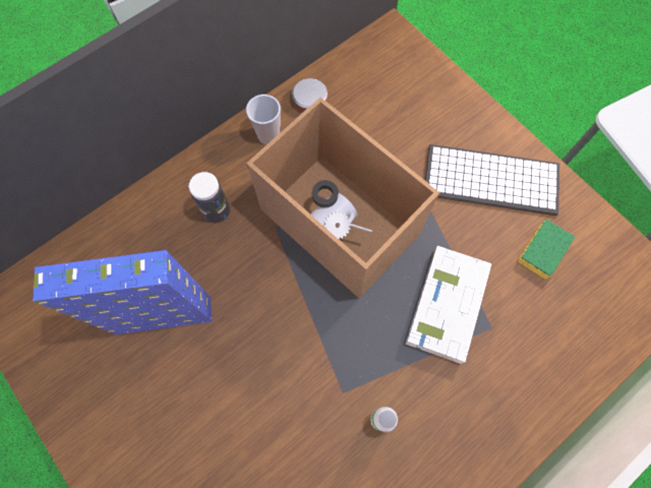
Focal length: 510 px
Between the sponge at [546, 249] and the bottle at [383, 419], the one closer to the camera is the bottle.
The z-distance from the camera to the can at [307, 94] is 121.5 centimeters.
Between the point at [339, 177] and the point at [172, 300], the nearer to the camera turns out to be the point at [172, 300].
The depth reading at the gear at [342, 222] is 101.9 centimeters.
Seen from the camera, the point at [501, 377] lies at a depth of 102.8 centimeters.
